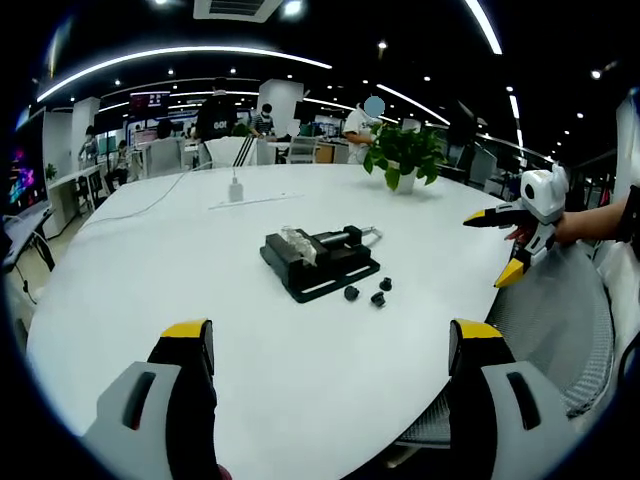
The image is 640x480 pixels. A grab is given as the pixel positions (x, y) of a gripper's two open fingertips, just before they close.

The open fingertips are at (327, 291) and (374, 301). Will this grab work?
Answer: No

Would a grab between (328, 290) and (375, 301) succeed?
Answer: No

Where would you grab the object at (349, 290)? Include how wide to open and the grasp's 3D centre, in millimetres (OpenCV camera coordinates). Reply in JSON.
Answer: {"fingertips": [[339, 305], [360, 286]], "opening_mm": 49, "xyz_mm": [28, 81, 263]}

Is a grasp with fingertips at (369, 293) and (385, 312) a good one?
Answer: Yes

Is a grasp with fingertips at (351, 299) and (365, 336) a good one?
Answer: No

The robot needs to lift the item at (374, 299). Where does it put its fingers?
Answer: [[371, 293], [383, 312]]

